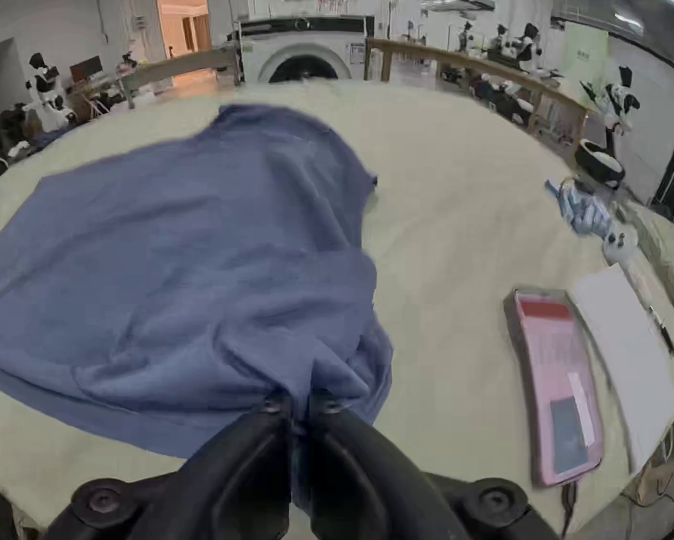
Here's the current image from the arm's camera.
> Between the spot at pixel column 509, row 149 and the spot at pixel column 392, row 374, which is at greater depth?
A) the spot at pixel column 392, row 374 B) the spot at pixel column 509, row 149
B
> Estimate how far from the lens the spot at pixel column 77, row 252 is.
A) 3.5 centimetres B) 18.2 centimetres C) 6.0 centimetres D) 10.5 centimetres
B
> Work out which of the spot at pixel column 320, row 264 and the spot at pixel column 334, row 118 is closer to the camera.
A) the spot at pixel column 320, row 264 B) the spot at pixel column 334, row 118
A
